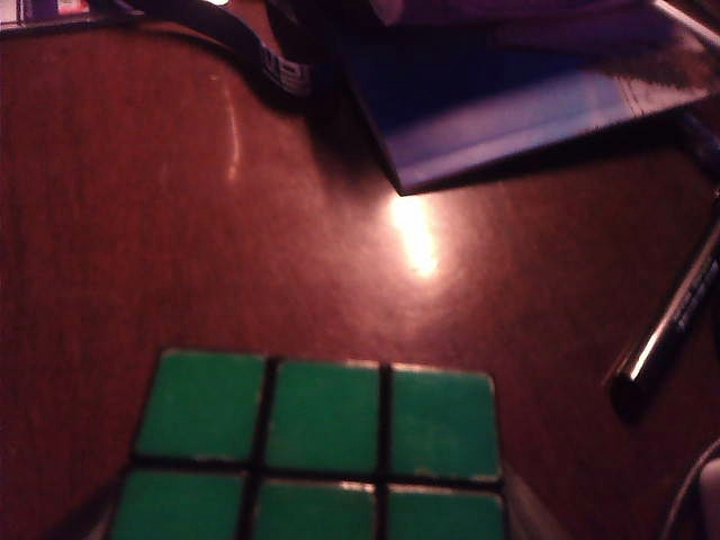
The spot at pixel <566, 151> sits 8.0 inches from the camera.
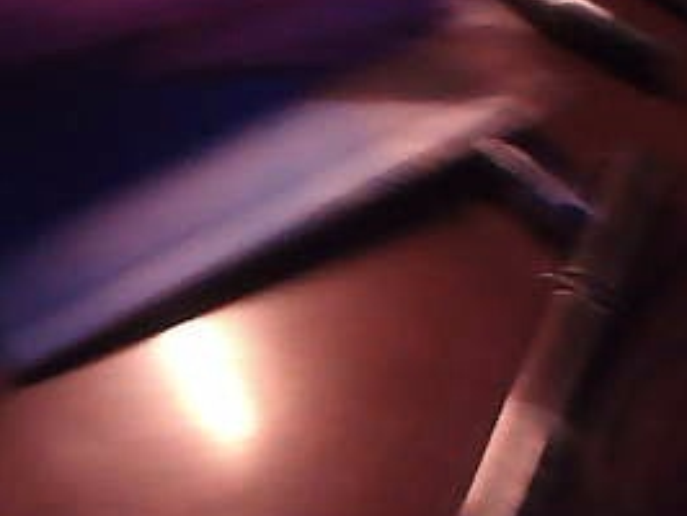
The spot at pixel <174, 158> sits 10.3 inches from the camera.
